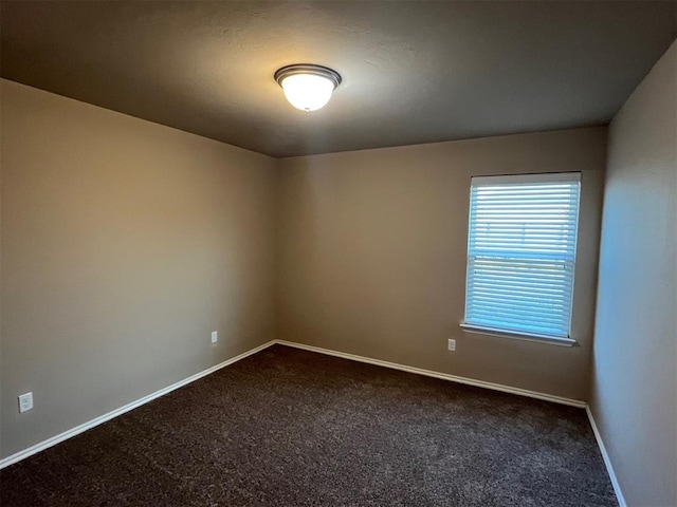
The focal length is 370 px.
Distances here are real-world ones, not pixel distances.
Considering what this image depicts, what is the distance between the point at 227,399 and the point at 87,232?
5.72 ft

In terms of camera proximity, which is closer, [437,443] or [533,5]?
[533,5]

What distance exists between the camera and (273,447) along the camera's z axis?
253cm

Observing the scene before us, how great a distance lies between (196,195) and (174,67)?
1693 mm

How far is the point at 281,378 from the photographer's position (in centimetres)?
367

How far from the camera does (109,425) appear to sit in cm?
277

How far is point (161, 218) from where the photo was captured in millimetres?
3229

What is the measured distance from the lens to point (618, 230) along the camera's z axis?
8.09 feet

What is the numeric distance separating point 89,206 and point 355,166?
99.2 inches

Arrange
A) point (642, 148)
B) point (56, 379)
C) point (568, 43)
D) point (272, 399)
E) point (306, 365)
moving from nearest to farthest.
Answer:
point (568, 43), point (642, 148), point (56, 379), point (272, 399), point (306, 365)

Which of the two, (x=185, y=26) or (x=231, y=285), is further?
(x=231, y=285)

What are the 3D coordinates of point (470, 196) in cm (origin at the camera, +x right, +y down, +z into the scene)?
(126, -54, 352)

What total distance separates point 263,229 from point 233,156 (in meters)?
0.94

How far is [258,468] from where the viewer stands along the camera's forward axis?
7.57ft

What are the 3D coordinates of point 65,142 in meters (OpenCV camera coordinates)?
(-1.86, -0.76, 2.52)

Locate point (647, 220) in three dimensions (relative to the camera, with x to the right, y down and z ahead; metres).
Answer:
(1.58, -0.17, 1.89)

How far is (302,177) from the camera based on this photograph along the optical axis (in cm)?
445

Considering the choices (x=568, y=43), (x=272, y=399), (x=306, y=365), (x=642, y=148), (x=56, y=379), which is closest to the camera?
(x=568, y=43)

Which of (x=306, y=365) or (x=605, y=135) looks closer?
(x=605, y=135)

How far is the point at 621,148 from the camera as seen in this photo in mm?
2508

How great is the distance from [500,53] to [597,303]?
227 centimetres

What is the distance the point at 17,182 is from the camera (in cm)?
229

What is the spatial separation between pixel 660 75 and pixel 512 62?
0.69 metres
